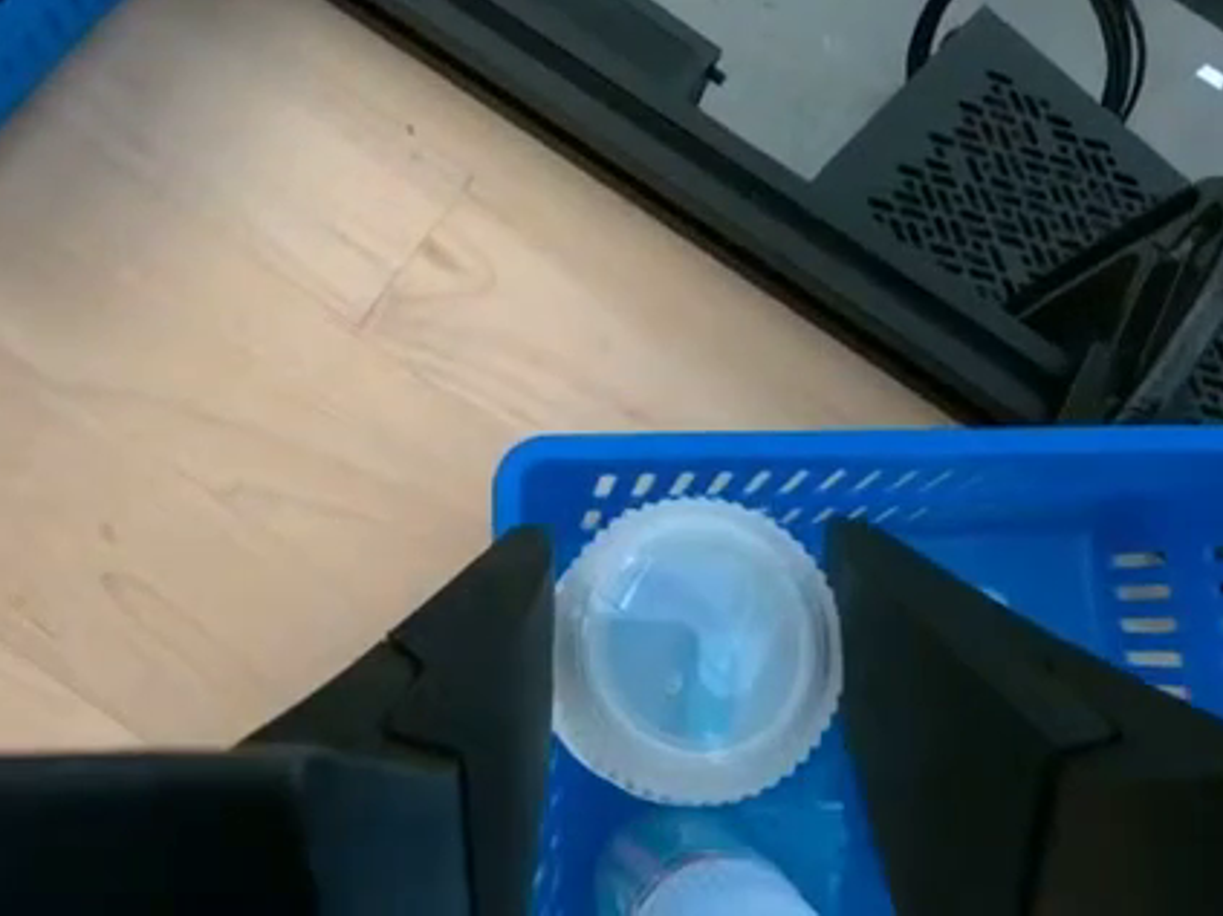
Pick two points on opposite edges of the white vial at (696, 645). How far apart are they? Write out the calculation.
True size ≈ 3.2 cm
Edge pixels: (696, 501), (696, 804)
Size in pixels = 804 - 501 = 303 px
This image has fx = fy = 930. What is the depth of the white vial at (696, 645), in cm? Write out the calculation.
Depth = focal length × true size / size in pixels = 930 × 3.2 / 303 = 9.8 cm
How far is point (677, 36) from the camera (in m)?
0.648
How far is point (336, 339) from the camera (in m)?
0.220
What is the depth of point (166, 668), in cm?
20.1
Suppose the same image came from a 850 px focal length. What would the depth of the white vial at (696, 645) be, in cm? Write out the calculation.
Depth = focal length × true size / size in pixels = 850 × 3.2 / 303 = 9.0 cm
